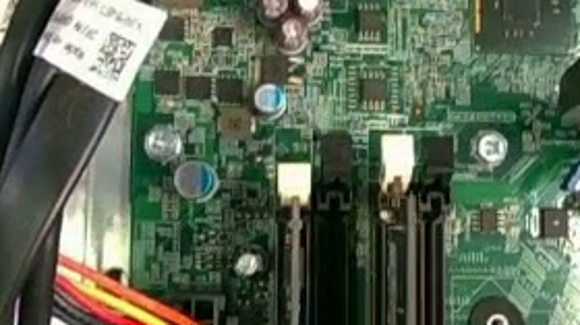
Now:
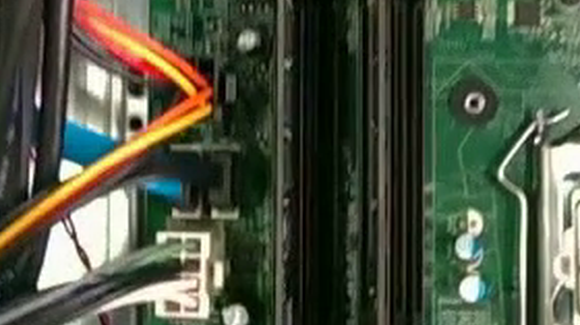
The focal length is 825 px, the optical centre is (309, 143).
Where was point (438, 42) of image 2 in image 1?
[457, 255]
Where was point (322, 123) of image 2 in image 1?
out of view
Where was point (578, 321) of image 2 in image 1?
out of view
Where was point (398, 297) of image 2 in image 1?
out of view
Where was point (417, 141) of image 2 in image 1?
out of view
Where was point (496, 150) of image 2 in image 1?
out of view
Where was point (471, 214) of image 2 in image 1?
out of view
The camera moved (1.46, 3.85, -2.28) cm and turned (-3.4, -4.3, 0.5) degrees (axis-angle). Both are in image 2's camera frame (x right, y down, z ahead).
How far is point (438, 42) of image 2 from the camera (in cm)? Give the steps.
In image 1: (457, 255)
Lens distortion: small
Corrected for the turn = (457, 255) rotated by (3.4, 4.3, -0.5) degrees = (522, 205)
Parallax in y = 205 − 42 = 163 px
Pixels from centre = 205 − 143 = 62 px
Depth = (focal length × move down − pixels from centre × move ahead) ÷ parallax = (825 × 3.85 − 62 × (-2.28)) ÷ 163 = (3176.25 − (-141.36)) ÷ 163 = 3317.61 ÷ 163 = 20.4 cm
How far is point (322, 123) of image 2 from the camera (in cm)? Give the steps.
In image 1: out of view, so can't triangulate
Depth ≈ 19.4 cm
